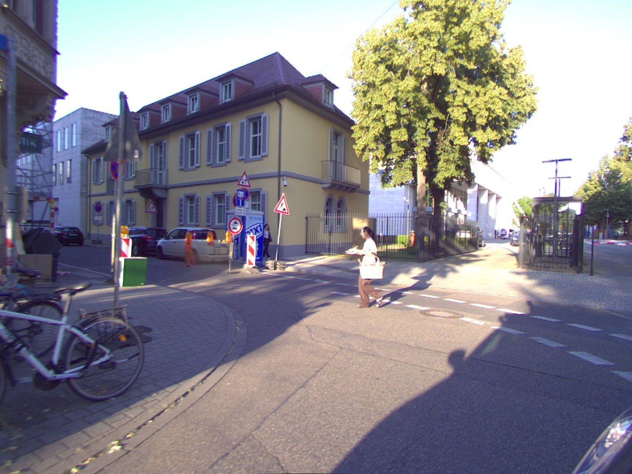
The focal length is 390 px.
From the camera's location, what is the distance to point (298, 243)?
20218mm

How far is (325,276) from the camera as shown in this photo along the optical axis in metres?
13.0

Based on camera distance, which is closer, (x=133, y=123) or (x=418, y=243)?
(x=133, y=123)

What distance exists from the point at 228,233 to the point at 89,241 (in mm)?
21931

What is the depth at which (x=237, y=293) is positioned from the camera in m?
9.31

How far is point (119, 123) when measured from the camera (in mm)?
4753

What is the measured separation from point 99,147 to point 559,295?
34547 millimetres

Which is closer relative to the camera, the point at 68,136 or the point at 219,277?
the point at 219,277

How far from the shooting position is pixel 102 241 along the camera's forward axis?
3191 centimetres

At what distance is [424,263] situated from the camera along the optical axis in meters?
16.7

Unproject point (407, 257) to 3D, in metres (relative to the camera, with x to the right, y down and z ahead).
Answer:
(4.38, 0.95, 18.89)

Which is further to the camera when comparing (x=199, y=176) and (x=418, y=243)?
(x=199, y=176)

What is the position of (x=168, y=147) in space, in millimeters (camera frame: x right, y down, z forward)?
(-10078, -5870, 26497)

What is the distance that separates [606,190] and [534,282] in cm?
4806

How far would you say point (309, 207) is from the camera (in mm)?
21143

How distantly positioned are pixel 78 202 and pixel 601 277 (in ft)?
133

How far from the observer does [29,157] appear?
1408 centimetres

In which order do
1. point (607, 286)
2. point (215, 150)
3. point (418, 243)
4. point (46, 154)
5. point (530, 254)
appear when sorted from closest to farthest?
point (607, 286), point (46, 154), point (530, 254), point (418, 243), point (215, 150)

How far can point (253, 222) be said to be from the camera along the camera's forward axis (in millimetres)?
15816

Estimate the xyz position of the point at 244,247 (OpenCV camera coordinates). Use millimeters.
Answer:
(-2870, 418, 15517)

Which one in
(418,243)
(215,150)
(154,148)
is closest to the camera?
(418,243)

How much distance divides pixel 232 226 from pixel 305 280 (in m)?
3.82

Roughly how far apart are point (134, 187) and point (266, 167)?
12706 mm
